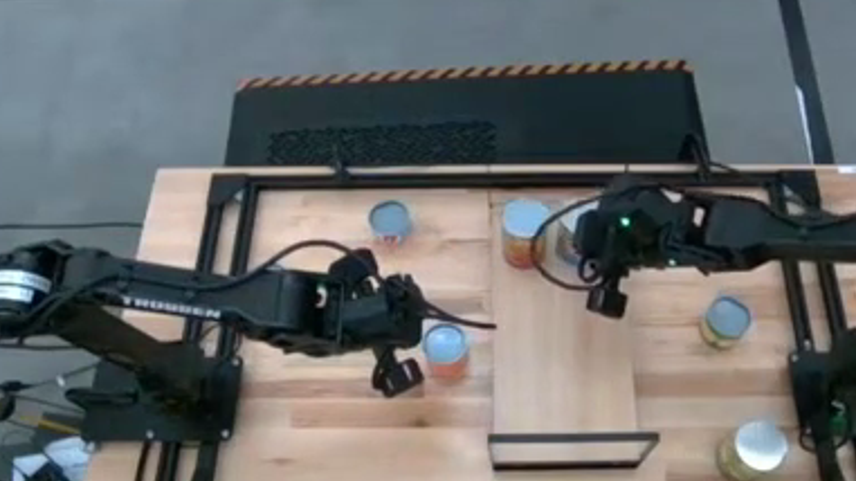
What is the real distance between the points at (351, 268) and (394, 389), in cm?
16.0
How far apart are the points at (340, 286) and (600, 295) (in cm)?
32.7
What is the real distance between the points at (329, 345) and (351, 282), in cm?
16.7
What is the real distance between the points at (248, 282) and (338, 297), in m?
0.092
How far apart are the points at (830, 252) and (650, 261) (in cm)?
21.1
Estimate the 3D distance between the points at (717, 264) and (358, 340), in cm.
39.8
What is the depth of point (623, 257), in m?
0.884
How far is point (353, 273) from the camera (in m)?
0.890
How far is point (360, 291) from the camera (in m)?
0.894
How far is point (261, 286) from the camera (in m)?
0.722
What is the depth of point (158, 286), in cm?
68.2
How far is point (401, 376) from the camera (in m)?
0.867
